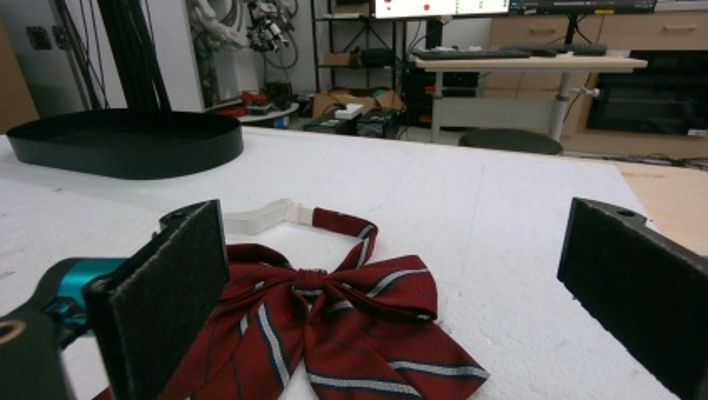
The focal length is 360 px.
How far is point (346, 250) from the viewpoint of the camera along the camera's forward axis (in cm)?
23.8

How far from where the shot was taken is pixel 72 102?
6.644 feet

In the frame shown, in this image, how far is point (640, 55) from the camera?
1.919 m

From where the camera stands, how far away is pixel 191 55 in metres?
2.490

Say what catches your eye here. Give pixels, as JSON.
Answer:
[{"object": "bow tie", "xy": [334, 325]}]

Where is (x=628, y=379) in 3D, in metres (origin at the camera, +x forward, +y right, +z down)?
(0.149, 0.113, 0.074)

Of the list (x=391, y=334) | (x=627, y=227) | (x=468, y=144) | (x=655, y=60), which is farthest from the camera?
(x=655, y=60)

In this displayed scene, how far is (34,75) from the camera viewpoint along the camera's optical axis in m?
2.031

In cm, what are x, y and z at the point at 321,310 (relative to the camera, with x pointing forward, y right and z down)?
(18.1, -1.6, 5.6)

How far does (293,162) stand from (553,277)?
273mm

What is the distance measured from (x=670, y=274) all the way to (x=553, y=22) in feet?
8.459

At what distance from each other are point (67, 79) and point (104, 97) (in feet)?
3.415

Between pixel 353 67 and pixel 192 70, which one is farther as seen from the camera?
pixel 353 67

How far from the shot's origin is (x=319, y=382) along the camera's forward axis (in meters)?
0.148

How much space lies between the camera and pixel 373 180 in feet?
1.120

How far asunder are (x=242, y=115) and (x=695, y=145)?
3000 mm

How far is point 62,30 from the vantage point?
179.4 cm

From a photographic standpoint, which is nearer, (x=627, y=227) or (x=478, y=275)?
(x=627, y=227)
